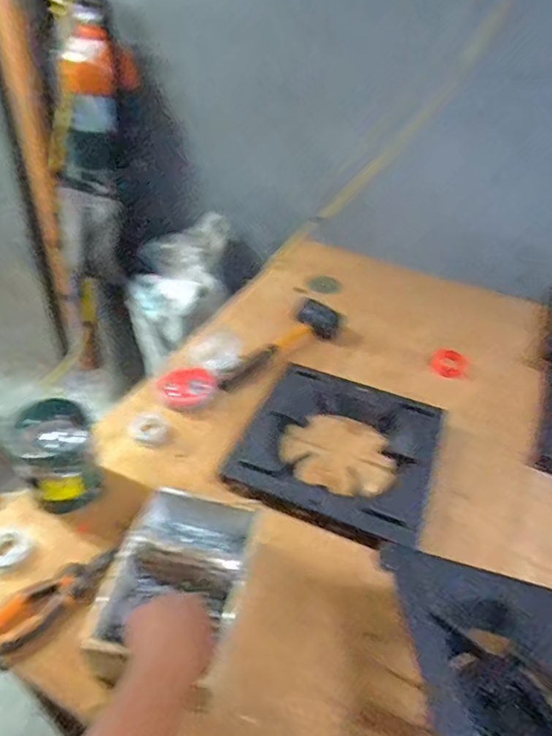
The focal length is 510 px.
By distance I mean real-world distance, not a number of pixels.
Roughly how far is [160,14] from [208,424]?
1109 millimetres

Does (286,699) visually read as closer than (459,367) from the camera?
Yes

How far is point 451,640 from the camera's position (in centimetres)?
51.5

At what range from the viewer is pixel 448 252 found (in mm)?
1369

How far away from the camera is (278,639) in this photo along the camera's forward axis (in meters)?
0.62

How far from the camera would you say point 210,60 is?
1337 millimetres

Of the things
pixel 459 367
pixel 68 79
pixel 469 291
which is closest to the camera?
pixel 459 367

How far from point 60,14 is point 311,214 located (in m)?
0.80

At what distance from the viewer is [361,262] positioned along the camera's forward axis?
1561mm

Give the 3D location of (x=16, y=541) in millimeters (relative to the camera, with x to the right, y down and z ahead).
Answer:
(-351, 235, 668)

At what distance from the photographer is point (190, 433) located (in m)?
0.87

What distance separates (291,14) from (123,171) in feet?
2.08

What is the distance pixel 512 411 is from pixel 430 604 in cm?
60.7

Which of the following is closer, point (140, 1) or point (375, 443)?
point (375, 443)

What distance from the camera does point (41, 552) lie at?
2.170ft

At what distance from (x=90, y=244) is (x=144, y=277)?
0.20m

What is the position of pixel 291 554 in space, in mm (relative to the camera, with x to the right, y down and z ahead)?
(21, 271, 738)

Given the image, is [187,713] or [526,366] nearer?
[187,713]

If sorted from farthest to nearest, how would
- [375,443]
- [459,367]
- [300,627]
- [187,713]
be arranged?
[459,367], [375,443], [300,627], [187,713]

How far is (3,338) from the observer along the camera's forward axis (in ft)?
7.03

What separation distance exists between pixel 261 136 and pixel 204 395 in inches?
32.56

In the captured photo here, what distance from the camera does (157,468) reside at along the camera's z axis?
31.59 inches

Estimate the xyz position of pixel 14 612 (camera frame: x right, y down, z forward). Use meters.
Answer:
(-0.307, 0.287, 0.578)
